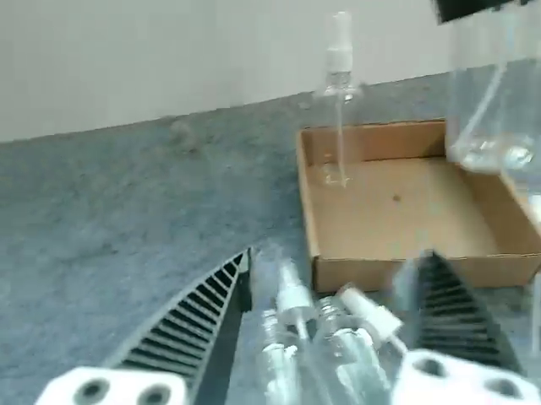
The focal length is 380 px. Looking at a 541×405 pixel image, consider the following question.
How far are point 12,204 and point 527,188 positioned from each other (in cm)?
46.9

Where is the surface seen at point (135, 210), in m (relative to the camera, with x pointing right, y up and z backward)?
(-0.121, -0.008, -0.345)

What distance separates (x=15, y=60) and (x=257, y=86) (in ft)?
0.842

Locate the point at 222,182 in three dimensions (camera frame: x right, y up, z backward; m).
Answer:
(-0.045, 0.018, -0.366)

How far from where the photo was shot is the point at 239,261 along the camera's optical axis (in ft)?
0.438

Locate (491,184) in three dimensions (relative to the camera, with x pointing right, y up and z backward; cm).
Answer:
(17.4, 1.4, -30.2)

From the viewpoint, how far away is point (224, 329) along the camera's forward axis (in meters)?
0.103

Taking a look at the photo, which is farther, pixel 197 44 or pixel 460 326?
pixel 197 44

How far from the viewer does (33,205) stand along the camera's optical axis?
36.0cm

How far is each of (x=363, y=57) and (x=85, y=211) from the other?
0.355 meters

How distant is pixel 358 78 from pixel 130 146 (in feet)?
0.941

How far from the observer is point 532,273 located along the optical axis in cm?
25.1

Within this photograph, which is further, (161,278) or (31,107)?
(31,107)

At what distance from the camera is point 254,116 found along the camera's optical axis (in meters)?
0.450

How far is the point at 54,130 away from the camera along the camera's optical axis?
0.446 m

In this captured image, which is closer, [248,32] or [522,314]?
[522,314]

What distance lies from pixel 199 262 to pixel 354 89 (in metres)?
0.182

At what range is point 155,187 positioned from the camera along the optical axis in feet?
1.204

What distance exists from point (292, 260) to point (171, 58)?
0.888 ft

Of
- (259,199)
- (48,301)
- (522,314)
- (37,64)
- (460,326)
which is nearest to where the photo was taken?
(460,326)

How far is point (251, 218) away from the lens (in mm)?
329

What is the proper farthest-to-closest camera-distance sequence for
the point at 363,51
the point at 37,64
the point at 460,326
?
1. the point at 363,51
2. the point at 37,64
3. the point at 460,326

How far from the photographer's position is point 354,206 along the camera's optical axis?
33.0cm
